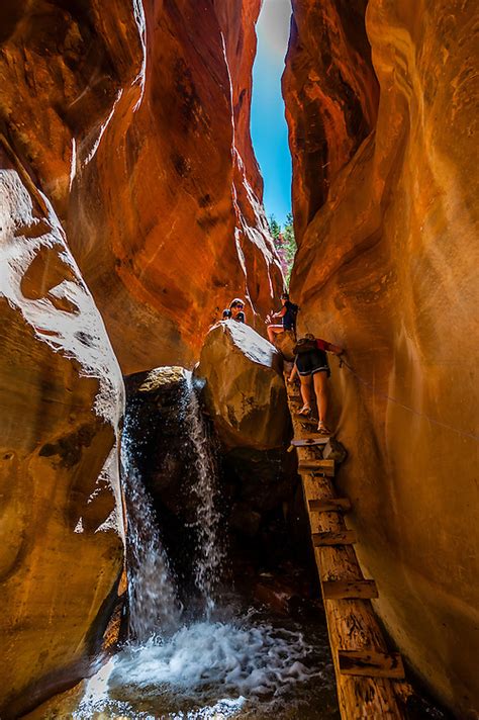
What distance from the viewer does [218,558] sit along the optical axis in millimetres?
7312

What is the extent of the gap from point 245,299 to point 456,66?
12.5m

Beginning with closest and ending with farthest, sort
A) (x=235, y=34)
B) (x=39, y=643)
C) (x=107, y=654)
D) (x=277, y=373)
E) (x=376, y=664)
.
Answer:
1. (x=376, y=664)
2. (x=39, y=643)
3. (x=107, y=654)
4. (x=277, y=373)
5. (x=235, y=34)

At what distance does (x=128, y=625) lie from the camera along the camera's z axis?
5.49 metres

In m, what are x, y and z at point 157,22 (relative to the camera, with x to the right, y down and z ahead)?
(-2.61, -10.68, 11.22)

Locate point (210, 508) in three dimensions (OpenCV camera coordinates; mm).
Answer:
(-633, 3253, 7781)

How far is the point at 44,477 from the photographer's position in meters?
3.60

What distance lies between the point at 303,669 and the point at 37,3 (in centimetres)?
1021

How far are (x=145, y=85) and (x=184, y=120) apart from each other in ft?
8.97

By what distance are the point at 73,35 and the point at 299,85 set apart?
738 centimetres

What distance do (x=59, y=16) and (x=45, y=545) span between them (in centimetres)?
800

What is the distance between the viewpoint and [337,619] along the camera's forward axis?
3.20 metres

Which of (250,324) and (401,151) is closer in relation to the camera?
(401,151)

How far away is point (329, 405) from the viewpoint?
652cm

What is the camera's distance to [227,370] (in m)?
7.54

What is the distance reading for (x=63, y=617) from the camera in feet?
12.1

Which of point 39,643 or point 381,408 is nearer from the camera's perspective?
point 39,643

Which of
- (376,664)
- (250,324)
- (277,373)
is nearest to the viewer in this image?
(376,664)

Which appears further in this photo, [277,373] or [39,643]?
[277,373]

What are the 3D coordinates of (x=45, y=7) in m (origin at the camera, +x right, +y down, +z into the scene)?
(-3.07, -5.58, 5.61)

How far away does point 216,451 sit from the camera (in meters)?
8.02

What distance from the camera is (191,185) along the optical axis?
13.0m

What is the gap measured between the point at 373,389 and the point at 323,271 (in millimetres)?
3242
